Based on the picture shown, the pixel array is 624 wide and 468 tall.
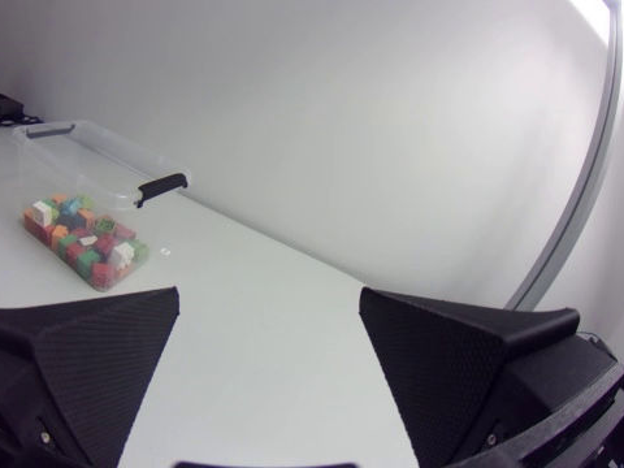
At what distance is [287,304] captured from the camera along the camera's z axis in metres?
0.563

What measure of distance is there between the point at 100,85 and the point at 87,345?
96.2 centimetres

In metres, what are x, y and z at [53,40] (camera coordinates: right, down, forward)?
(-0.886, -0.685, 0.564)

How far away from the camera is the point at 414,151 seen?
693 millimetres

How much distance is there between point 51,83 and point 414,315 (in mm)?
1209

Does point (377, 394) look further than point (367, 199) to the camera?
No

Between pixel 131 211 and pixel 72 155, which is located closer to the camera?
pixel 131 211

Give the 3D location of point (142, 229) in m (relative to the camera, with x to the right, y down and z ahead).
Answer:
(-0.239, -0.004, 0.370)

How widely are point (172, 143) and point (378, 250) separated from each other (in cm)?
63.6

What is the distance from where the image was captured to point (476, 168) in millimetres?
696

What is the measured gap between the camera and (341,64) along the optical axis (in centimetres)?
62.4

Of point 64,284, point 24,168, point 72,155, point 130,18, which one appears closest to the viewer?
point 64,284

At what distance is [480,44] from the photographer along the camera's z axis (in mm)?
569

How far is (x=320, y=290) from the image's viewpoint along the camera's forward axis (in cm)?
66.6

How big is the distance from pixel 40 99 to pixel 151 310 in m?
1.200

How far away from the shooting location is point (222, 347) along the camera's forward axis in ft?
1.298

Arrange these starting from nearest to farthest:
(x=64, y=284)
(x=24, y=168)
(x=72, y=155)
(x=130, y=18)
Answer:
(x=64, y=284) < (x=72, y=155) < (x=24, y=168) < (x=130, y=18)

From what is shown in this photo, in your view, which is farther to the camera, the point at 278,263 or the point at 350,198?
the point at 350,198

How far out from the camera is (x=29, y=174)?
1.461 ft

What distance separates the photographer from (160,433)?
23.5cm

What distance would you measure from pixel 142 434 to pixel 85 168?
47.8cm

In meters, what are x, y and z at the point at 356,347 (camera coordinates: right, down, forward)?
(0.091, 0.220, 0.543)

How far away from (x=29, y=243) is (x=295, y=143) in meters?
0.620
